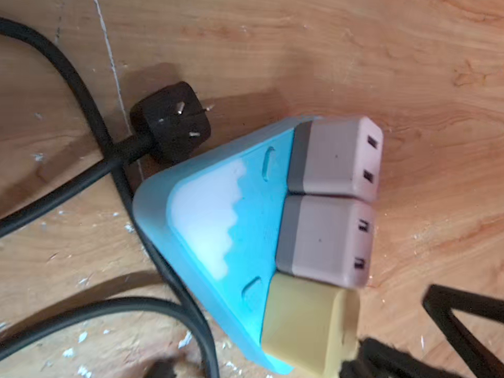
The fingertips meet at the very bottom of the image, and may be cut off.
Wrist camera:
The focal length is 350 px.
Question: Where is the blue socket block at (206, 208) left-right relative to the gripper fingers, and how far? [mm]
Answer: 21 millimetres left

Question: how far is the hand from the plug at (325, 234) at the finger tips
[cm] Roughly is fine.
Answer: 10 centimetres

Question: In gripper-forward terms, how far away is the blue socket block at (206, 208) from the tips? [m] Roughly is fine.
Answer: 0.08 metres

